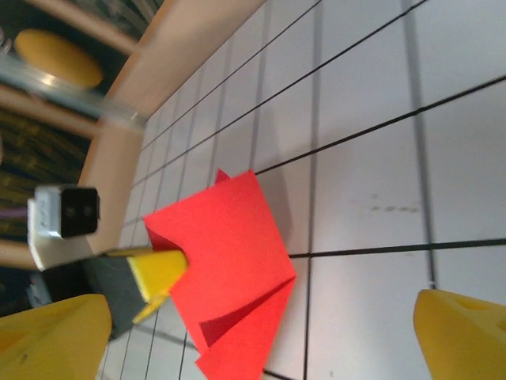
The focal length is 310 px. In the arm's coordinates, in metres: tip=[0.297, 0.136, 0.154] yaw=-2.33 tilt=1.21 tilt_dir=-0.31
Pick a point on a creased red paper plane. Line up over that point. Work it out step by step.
Creased red paper plane: pixel (231, 296)
Spot straight below the gripper: (457, 338)
Gap right in the image: about -0.122 m
Gap up in the image: about 0.036 m
Image right, in the arm's axes = (cos(yaw), sin(yaw)) = (cos(-2.33), sin(-2.33)) = (-0.688, -0.725)
Image up, in the arm's axes = (-sin(yaw), cos(yaw)) = (0.725, -0.688)
Move = gap right * image right + gap up * image up = -0.122 * (-0.688, -0.725) + 0.036 * (0.725, -0.688) = (0.110, 0.064) m
Goal = tip + move = (0.297, 0.136) + (0.110, 0.064) = (0.407, 0.200) m
Length of the move = sqrt(0.110^2 + 0.064^2) = 0.127 m
Lined up before moving (within 0.02 m)? 0.127 >= 0.02, so no
